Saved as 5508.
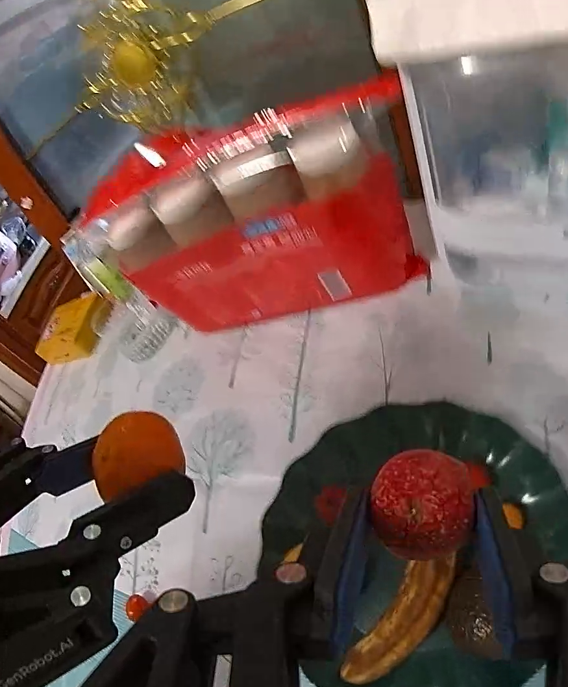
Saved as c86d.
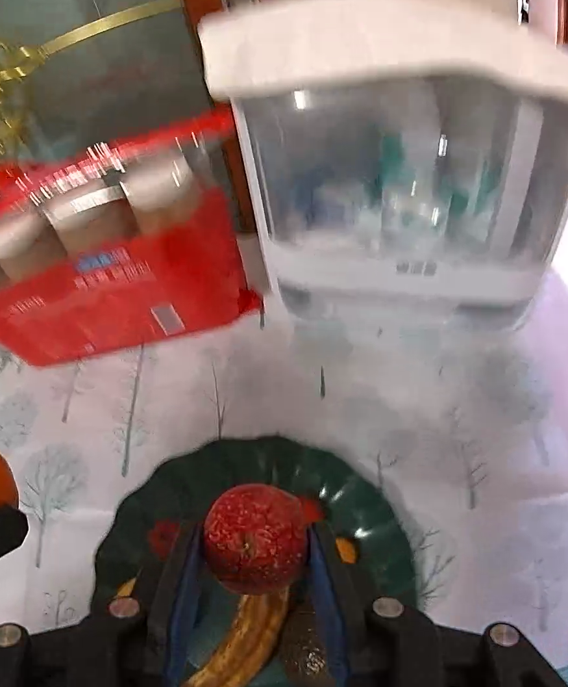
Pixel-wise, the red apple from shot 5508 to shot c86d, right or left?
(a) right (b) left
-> b
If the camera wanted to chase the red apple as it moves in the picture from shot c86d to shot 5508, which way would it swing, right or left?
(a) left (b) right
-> b
